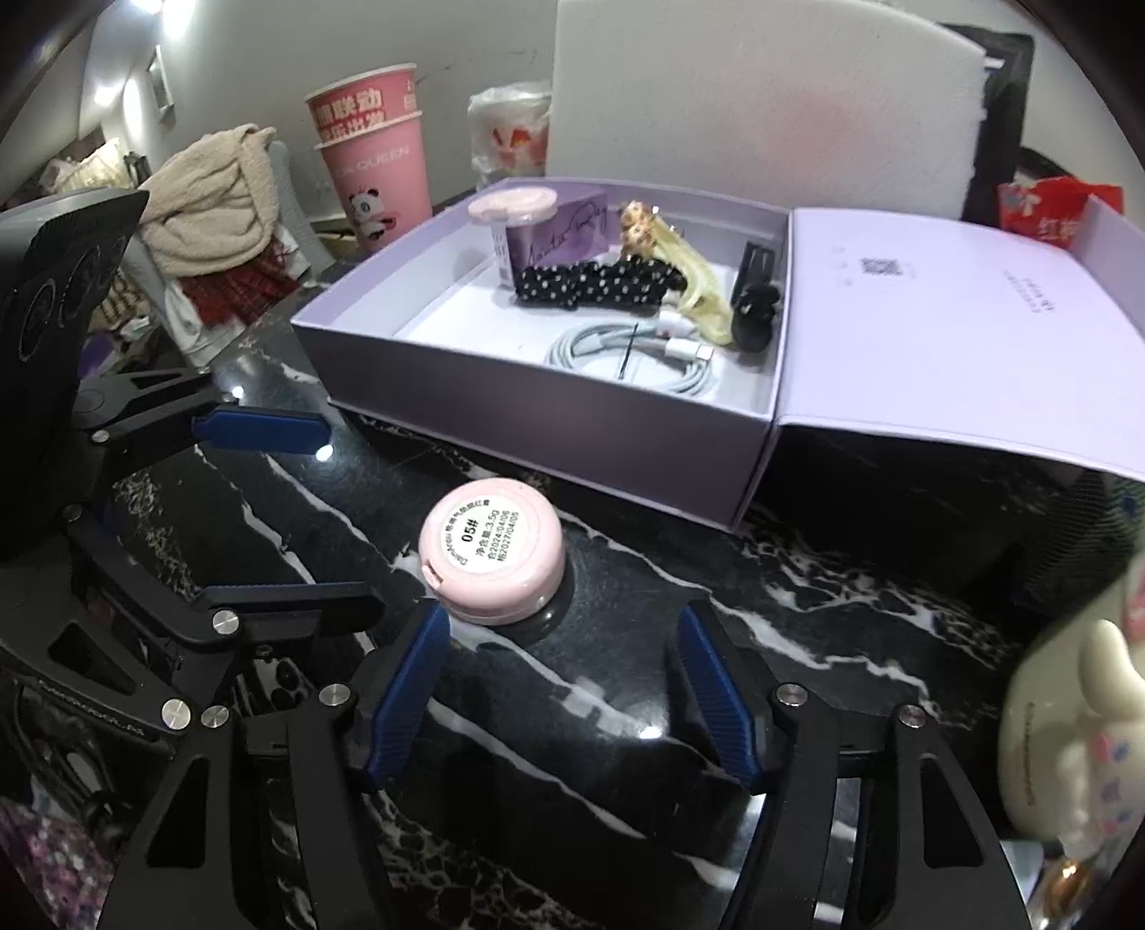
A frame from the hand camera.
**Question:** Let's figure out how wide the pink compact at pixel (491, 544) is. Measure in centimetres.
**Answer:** About 4.6 centimetres.

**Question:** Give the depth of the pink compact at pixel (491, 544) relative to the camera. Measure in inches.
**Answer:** About 5.4 inches.

